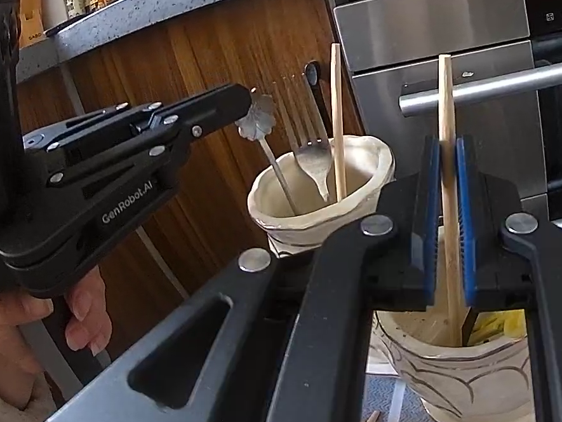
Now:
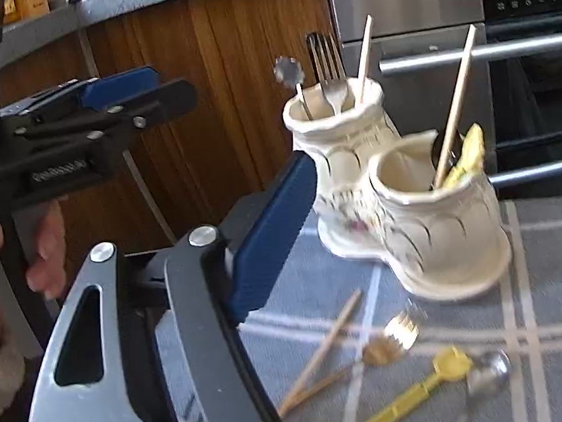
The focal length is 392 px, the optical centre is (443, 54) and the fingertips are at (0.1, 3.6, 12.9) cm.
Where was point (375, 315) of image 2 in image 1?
out of view
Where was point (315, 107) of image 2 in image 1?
[292, 181]
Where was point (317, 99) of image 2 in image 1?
[292, 171]
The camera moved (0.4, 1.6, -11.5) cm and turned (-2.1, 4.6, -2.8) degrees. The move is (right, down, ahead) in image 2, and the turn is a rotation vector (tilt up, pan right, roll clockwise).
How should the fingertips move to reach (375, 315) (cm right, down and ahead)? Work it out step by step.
Same point in image 1: out of view, so can't triangulate
Depth by eye ~ 26.1 cm
Right of the camera ~ -5.5 cm
Down from the camera ~ 21.0 cm
From the fingertips = (right, down, depth) - fingertips = (-5.5, 21.0, 26.1) - (0.1, 3.6, 12.9) = (-5.6, 17.4, 13.2) cm
Would the fingertips close on that exact spot? no
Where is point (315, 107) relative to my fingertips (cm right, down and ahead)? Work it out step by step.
Same point in image 1: (292, 181)
Lens distortion: too large to triangulate
Depth by eye ~ 32.4 cm
Right of the camera ~ -11.1 cm
Down from the camera ~ 4.5 cm
From the fingertips = (right, down, depth) - fingertips = (-11.1, 4.5, 32.4) - (0.1, 3.6, 12.9) = (-11.2, 0.9, 19.5) cm
Would the fingertips close on that exact spot? no
